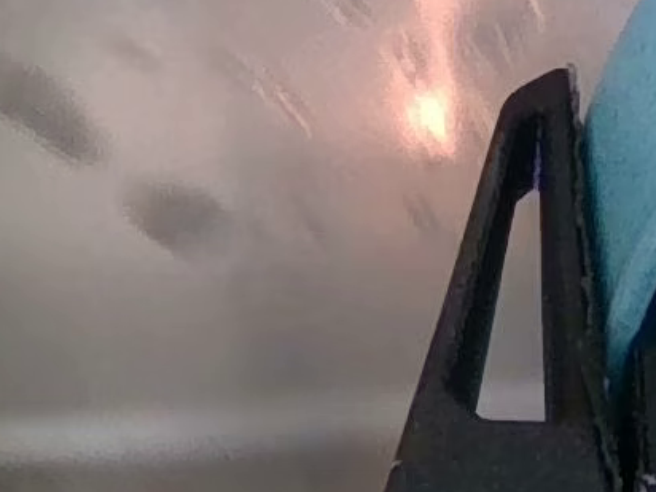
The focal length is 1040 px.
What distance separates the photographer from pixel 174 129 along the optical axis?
1.203 ft

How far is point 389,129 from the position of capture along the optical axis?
37.7cm

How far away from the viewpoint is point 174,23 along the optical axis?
35.1cm

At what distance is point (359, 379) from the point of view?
41.4cm

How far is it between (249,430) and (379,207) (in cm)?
10.2

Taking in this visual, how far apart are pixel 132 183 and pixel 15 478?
0.398ft

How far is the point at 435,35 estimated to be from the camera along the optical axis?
0.365 meters

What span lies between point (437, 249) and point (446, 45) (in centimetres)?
8.0

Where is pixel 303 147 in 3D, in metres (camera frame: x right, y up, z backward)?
(-0.007, 0.036, -0.376)

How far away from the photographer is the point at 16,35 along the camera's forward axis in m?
0.347

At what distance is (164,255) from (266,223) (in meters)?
0.038

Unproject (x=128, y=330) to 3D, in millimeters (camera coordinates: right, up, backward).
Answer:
(-70, -29, -394)

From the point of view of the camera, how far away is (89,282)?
0.385m

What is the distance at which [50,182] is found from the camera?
14.51 inches

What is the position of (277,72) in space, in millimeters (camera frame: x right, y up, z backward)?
(-16, 61, -363)

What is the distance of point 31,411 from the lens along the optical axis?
1.318 ft
